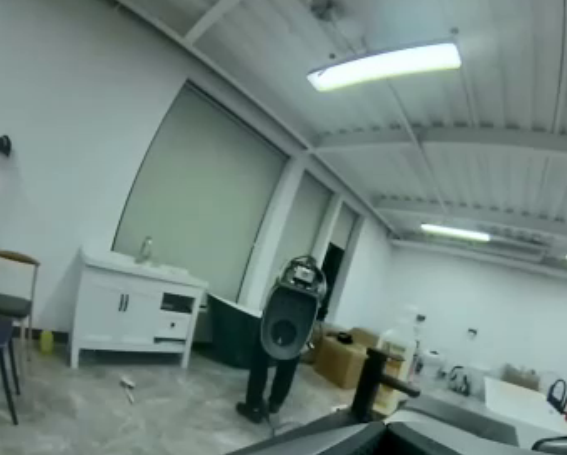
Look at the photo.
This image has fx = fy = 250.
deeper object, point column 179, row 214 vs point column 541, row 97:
point column 179, row 214
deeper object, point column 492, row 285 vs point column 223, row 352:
point column 492, row 285
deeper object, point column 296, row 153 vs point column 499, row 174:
point column 296, row 153
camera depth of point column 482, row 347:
3.13 meters
